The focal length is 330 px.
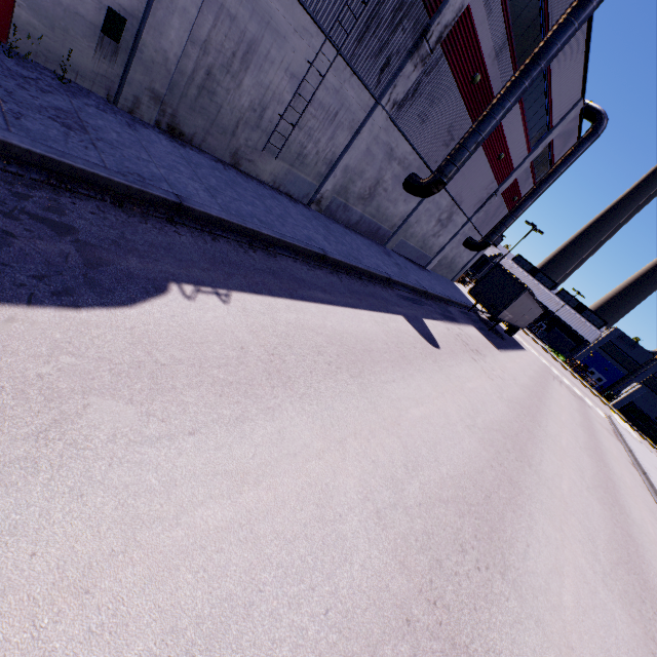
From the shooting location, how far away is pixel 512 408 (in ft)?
41.1

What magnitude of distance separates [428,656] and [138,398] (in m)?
3.82

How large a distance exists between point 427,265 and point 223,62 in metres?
22.0

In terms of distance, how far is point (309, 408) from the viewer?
487cm

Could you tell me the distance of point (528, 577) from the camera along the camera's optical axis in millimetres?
5191

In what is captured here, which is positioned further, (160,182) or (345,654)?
(160,182)

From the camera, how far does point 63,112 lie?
6309mm

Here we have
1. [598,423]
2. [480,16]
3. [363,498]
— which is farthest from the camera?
[598,423]

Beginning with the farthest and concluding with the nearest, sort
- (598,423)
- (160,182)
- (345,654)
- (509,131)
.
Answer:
1. (598,423)
2. (509,131)
3. (160,182)
4. (345,654)

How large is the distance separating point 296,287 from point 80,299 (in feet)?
15.3

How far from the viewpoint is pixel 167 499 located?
2785mm

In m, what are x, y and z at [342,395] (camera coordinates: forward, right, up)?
(5.68, 0.24, -1.16)

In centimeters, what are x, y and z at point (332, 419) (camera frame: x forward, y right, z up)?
(501, 5, -138)

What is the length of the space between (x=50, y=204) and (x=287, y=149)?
31.8 feet

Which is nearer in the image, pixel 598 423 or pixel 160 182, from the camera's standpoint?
pixel 160 182

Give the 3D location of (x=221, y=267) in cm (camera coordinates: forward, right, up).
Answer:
(631, -206, 117)

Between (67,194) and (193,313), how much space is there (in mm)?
2700

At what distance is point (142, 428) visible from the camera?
10.1 feet

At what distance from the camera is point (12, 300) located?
10.6ft

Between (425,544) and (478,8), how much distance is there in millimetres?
18025

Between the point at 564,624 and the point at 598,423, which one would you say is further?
the point at 598,423

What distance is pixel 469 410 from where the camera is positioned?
30.4 ft

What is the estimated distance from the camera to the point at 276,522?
3.25m
